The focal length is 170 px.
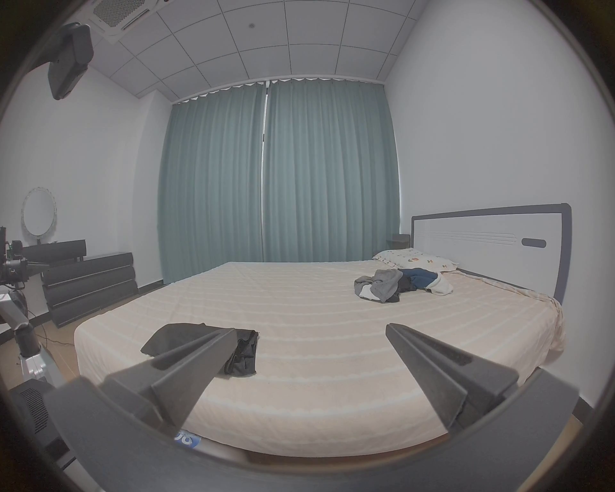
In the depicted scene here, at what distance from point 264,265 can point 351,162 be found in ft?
5.103

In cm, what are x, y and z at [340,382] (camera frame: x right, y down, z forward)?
(7.1, 28.7, 28.6)

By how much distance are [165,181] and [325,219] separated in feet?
7.813

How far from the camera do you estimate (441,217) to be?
46.29 inches

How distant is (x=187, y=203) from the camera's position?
6.284ft

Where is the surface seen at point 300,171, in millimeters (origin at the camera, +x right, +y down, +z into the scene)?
(-81, -887, 1873)

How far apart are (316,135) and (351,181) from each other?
727 millimetres

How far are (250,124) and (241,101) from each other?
1.517ft

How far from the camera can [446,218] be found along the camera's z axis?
111.1 centimetres

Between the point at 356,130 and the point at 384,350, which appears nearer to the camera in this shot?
the point at 384,350

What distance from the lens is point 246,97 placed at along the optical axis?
175.0 centimetres

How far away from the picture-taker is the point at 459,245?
98.1 centimetres

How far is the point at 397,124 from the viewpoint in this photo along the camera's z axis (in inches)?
65.74

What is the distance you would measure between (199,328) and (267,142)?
2084mm

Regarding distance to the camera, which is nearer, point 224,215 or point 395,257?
point 395,257

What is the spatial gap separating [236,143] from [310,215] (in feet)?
4.399

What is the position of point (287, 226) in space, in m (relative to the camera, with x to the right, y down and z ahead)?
(-0.227, -0.232, 1.943)

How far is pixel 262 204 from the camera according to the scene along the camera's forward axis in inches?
75.40

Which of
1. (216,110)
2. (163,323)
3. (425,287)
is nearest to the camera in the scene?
(163,323)

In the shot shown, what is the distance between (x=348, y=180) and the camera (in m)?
1.881

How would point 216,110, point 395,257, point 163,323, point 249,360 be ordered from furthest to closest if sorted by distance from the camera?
point 216,110, point 395,257, point 163,323, point 249,360

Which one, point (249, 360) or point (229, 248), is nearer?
point (249, 360)

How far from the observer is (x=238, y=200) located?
1908mm
